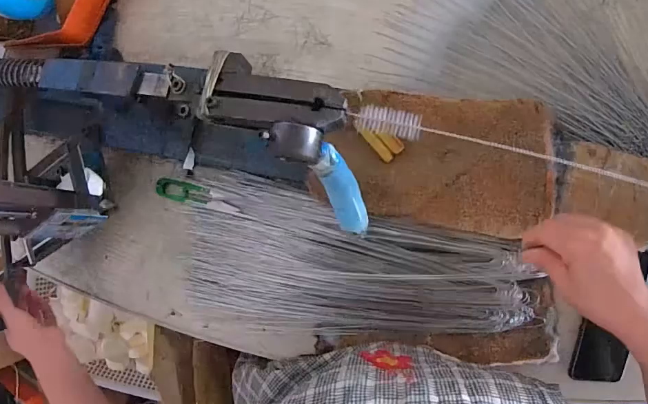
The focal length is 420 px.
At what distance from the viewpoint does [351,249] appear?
0.416 meters

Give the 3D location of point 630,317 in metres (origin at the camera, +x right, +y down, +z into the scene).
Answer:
(0.229, 0.091, 0.250)

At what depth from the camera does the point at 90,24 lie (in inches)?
18.47

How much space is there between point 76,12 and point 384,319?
1.733ft

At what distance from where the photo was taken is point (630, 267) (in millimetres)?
258

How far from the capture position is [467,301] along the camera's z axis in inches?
15.53

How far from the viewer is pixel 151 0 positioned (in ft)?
1.624

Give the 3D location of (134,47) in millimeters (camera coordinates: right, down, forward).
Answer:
(-257, -200, 492)

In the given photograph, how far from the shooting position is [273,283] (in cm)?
44.0

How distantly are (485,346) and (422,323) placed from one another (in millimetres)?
75

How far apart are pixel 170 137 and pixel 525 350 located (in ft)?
1.464

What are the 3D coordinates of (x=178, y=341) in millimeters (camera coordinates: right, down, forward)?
(-233, 212, 606)

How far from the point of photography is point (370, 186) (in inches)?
15.65

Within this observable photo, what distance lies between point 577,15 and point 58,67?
0.582 meters

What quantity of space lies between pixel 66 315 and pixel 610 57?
994 millimetres

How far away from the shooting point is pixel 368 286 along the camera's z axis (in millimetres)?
418

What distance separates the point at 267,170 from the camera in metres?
0.438
